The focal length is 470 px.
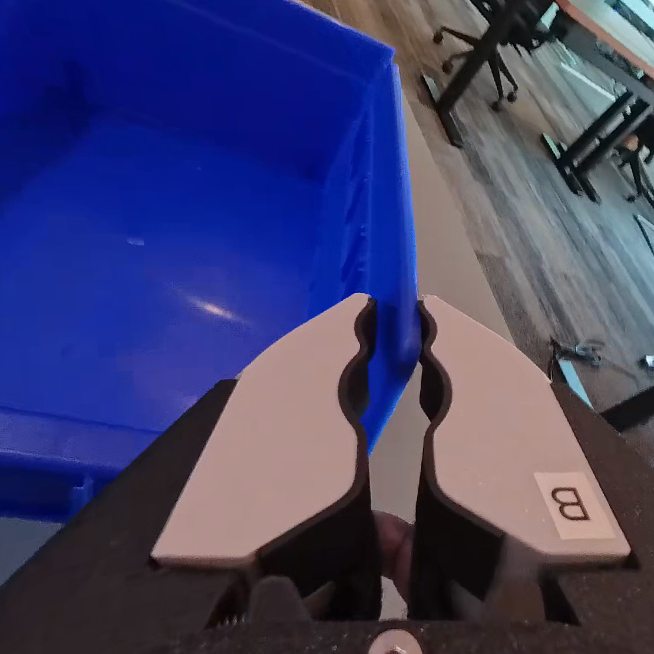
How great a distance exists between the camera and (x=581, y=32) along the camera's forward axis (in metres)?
1.854

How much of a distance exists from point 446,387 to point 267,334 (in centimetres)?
16.9

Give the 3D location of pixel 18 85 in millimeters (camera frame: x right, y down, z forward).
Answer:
(-167, -135, 303)

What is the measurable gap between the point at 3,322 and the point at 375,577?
17.9 centimetres

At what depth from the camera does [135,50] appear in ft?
1.045

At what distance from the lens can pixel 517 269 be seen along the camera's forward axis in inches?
75.47

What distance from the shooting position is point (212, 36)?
309mm

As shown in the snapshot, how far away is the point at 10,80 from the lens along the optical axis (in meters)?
0.296

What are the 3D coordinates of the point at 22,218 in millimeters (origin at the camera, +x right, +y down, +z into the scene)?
(-140, -51, 256)

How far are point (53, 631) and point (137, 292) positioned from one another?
20.1 centimetres

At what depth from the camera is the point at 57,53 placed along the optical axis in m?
0.322

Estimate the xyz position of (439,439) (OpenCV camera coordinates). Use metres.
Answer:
(0.020, 0.020, 0.079)

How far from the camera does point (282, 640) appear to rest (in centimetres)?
5.3

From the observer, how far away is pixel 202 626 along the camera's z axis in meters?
0.059

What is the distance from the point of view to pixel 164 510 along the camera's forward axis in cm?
7.4
